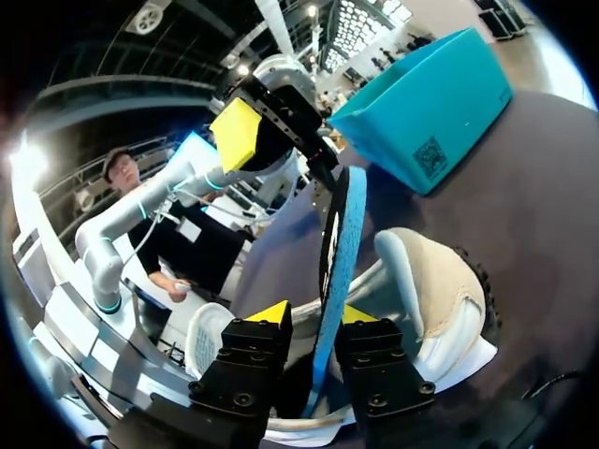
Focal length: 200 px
Q1. Determine whether point <220, 245> is positioned at a distance of less than 2 m from the camera. Reply YES or NO.
A1. YES

Q2. Can you tell me which is farther away, point <372, 228> or point <268, 330>?
A2. point <372, 228>

Q3. Is point <369, 332> further away from the camera than point <228, 78>? Reply YES or NO.
A3. NO

